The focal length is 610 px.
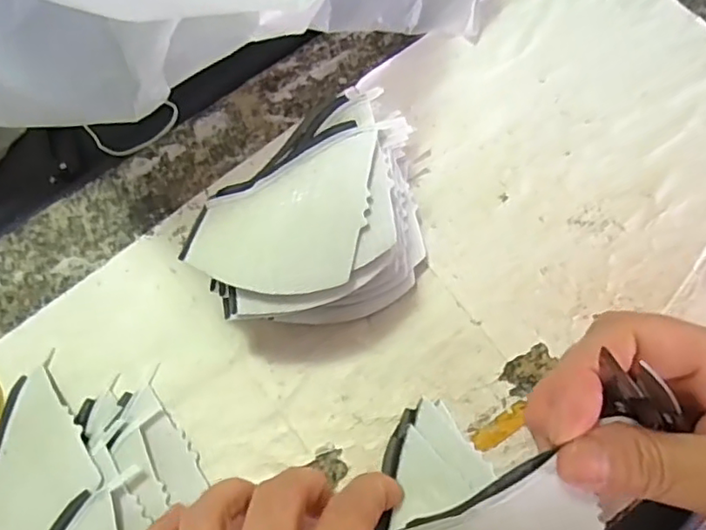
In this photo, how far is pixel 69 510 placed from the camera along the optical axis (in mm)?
263

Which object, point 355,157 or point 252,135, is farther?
point 252,135

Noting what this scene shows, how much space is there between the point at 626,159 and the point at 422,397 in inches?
6.80

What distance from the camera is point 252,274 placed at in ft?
0.83

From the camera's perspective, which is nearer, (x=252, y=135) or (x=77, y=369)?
(x=77, y=369)

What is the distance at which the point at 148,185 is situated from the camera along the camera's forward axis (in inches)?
13.12

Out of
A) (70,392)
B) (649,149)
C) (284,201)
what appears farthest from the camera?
(649,149)

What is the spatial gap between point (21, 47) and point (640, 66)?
1.075ft

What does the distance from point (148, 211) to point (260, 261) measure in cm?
10.7

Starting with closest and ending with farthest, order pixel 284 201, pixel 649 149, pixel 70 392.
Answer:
1. pixel 284 201
2. pixel 70 392
3. pixel 649 149

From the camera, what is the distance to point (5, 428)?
285 mm

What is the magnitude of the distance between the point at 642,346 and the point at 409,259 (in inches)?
5.02

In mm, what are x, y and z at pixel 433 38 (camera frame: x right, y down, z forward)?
(48, -134, 362)

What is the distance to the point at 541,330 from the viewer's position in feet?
1.01

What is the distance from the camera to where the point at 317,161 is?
0.26 m

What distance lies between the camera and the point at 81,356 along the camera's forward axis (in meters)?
0.30

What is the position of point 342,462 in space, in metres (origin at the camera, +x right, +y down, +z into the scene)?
(-0.005, 0.093, 0.287)

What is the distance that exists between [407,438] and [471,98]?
19.2 cm

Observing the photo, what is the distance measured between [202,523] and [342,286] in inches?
4.29

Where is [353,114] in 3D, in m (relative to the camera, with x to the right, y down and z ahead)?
(0.000, -0.067, 0.270)

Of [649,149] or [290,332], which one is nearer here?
[290,332]

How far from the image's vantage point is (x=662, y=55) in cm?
36.0

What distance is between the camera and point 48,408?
283 millimetres
